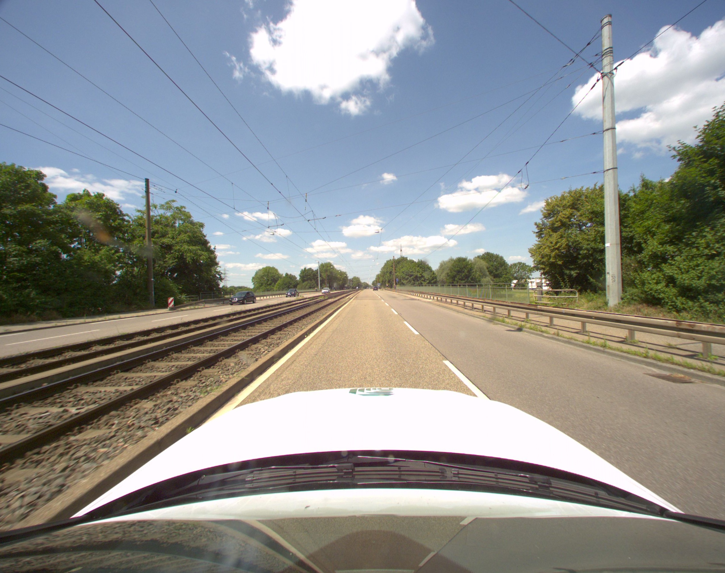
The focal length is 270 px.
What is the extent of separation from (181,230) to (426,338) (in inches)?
1294

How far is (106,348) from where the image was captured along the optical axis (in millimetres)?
7395

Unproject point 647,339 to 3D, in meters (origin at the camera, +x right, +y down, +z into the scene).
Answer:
(6.77, 1.31, 6.57)

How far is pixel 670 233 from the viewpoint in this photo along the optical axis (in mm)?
9427

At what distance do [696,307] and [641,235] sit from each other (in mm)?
3630

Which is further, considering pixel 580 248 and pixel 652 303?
pixel 580 248

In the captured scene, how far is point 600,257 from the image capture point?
1309cm

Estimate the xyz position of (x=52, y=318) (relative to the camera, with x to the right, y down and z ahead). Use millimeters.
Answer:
(-20262, 2125, 17441)

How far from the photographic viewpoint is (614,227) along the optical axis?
11102 mm

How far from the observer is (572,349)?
6431 millimetres

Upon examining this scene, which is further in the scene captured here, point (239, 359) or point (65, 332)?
point (65, 332)

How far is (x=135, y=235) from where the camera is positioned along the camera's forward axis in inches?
1175

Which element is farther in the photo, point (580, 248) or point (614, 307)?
point (580, 248)

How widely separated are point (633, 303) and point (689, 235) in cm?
286

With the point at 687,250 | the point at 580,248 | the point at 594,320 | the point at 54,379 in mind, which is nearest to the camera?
the point at 54,379

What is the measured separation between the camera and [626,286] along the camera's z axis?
11.3 metres

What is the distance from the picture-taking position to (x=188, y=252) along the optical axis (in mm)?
28679

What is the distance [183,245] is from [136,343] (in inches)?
1009

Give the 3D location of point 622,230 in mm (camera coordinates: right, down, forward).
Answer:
(11468, -2413, 12203)

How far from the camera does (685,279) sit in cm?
835

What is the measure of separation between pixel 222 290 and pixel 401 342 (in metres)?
40.8

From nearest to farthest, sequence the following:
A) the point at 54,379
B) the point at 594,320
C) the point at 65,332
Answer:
1. the point at 54,379
2. the point at 594,320
3. the point at 65,332

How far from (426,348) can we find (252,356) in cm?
388
